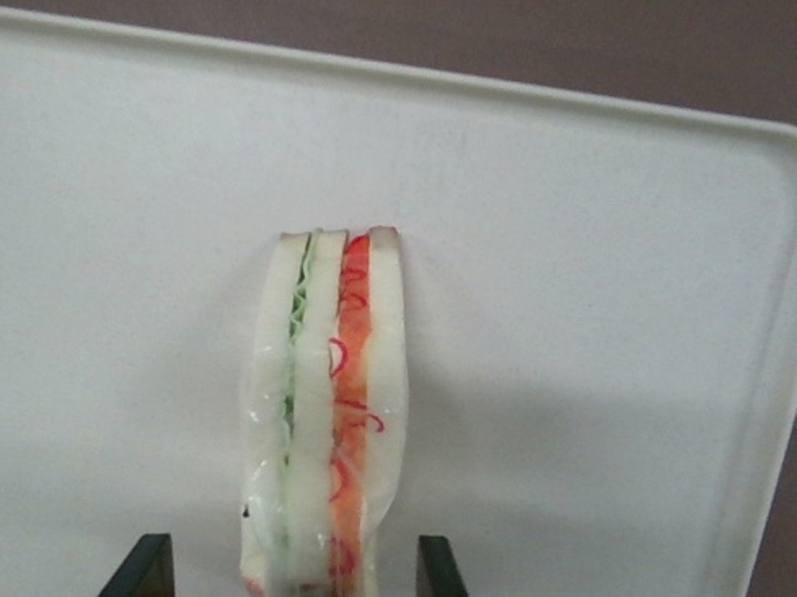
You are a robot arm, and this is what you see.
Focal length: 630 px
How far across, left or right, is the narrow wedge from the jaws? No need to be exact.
Right 5 millimeters.
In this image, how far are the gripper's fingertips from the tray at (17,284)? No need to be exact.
170 millimeters.
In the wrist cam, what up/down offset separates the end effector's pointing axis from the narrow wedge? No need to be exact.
Up 20 millimeters.
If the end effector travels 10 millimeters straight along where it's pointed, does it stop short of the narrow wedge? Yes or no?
Yes.
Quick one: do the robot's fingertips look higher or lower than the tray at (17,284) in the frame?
Lower.
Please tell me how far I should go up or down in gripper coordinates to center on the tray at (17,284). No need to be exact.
Up 66 millimeters.
